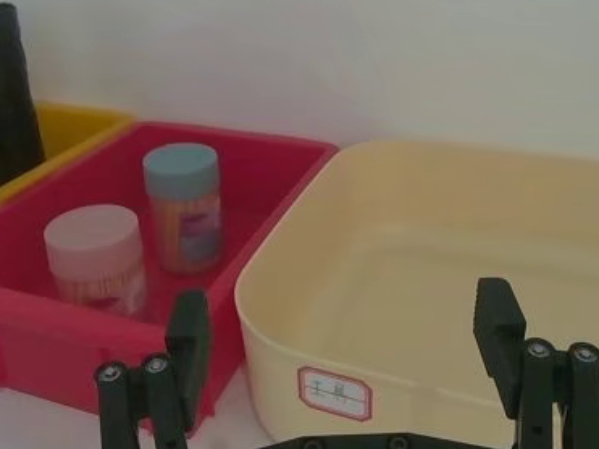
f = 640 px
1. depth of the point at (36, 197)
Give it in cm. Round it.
42 cm
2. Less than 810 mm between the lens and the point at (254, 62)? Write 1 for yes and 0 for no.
1
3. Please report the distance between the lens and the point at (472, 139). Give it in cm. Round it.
45 cm
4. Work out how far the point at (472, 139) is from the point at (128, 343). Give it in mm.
284 mm
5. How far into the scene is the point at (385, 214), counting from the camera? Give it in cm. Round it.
48 cm
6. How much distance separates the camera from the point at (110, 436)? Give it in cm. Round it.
14 cm
